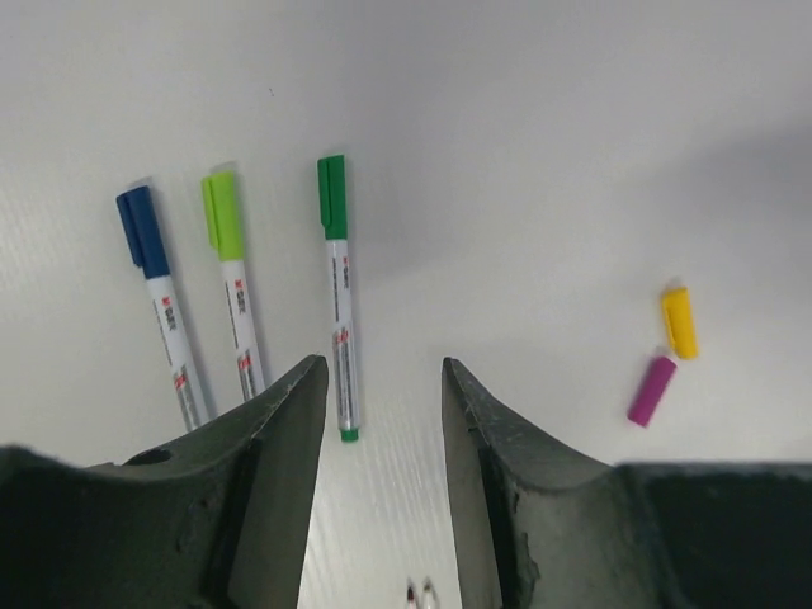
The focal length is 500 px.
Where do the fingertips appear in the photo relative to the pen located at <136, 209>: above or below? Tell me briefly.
In the photo, the fingertips are below the pen located at <136, 209>.
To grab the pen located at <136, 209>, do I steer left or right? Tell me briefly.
Left.
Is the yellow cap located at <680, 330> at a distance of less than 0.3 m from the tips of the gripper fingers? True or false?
True
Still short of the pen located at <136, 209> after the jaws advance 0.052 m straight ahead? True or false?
True
